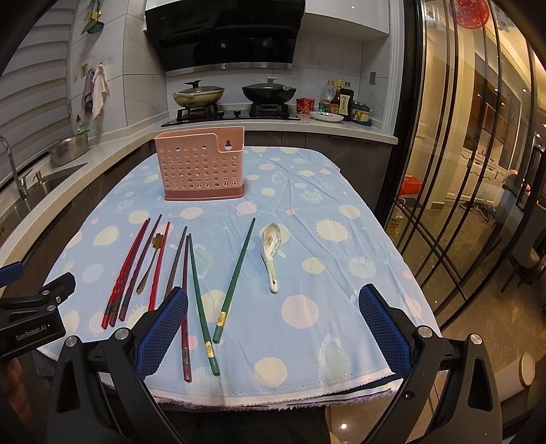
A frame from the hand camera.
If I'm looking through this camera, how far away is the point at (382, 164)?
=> The point at (382, 164) appears at a camera distance of 106.1cm.
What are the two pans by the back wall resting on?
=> They are resting on the stove.
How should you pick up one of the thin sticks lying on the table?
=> Close your gripper gently around the middle of a single stick and lift it straight up.
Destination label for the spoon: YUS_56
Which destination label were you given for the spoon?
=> YUS_56
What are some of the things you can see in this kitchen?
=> Chopsticks, a spoon, a basket, pans, bottles and a sink.
